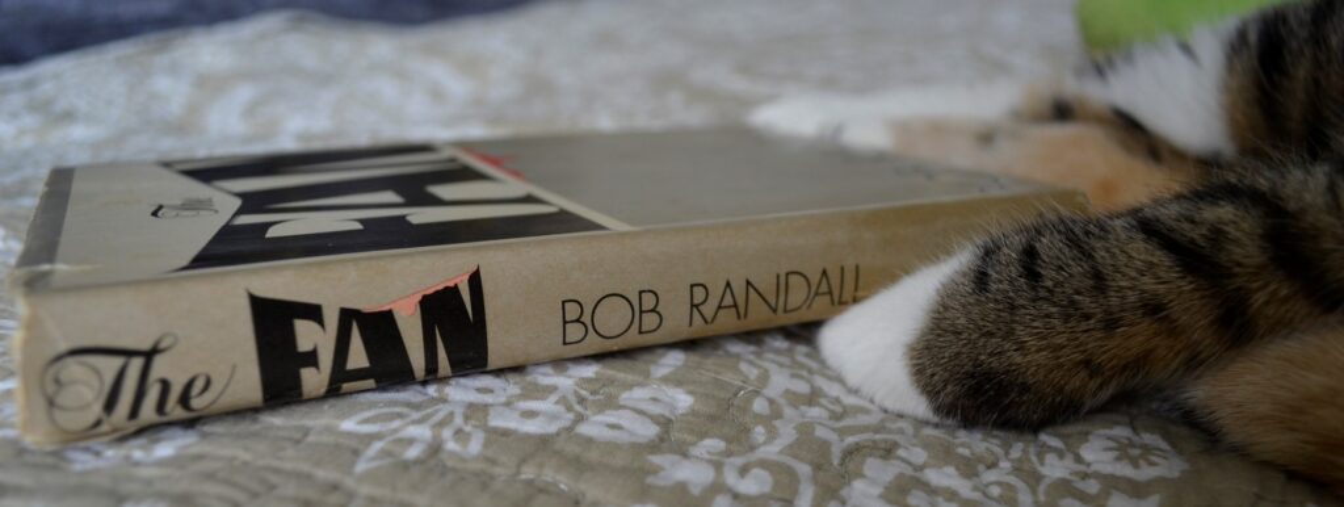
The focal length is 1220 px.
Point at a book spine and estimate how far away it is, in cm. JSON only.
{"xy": [452, 314], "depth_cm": 21.9}
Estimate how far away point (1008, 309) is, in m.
0.231
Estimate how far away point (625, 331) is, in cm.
23.6
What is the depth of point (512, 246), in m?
0.223
